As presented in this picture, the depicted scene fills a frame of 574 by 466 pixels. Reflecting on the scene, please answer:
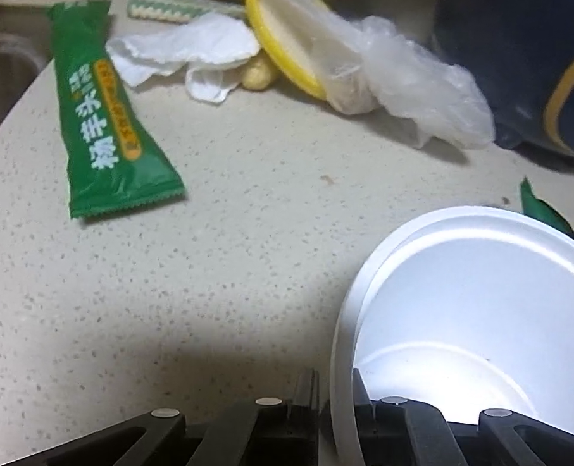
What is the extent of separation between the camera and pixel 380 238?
0.856 ft

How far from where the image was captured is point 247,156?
0.925 feet

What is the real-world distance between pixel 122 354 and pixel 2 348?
0.05 meters

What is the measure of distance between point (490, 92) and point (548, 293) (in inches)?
8.80

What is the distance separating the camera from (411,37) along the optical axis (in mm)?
489

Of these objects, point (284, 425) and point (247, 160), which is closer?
point (284, 425)

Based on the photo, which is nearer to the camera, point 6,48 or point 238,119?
point 238,119

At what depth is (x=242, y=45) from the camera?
0.30 meters

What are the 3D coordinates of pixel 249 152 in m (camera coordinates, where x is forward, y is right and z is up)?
(0.285, -0.023, 0.049)

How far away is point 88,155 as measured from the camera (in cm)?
21.5

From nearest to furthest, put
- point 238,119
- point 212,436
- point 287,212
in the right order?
1. point 212,436
2. point 287,212
3. point 238,119

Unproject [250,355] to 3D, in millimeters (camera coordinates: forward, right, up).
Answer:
(196, -16, -51)

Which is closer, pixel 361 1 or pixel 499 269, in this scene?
pixel 499 269

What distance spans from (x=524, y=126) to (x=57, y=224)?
0.33 m

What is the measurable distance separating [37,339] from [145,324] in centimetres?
4.8

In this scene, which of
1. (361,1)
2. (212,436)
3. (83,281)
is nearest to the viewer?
(212,436)

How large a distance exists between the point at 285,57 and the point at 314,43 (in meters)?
0.02

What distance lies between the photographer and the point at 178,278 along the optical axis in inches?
8.39

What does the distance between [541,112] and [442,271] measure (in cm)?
22.8

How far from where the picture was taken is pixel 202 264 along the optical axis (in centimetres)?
22.1

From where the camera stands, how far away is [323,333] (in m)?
0.21

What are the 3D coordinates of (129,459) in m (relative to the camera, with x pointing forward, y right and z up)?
(0.073, -0.028, -0.039)

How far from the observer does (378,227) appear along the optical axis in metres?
0.27
